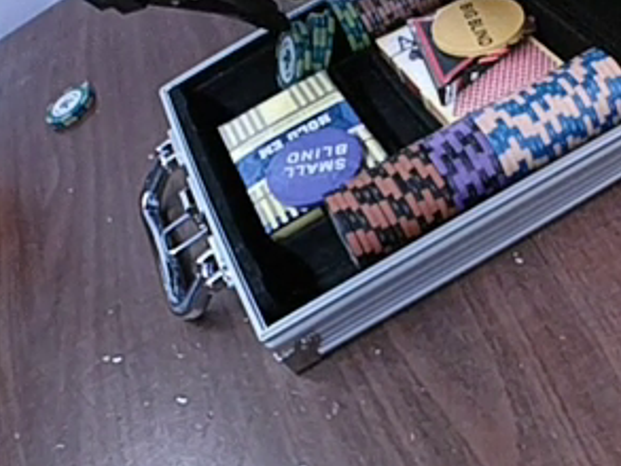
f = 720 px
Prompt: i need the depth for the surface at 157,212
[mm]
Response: 388 mm.

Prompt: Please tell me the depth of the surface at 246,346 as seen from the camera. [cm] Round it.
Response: 32 cm.

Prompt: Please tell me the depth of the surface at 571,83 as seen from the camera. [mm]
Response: 286 mm.

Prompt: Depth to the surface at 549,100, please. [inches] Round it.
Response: 11 in.

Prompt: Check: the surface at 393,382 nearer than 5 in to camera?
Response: No.

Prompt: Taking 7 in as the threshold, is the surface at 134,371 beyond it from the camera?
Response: Yes.

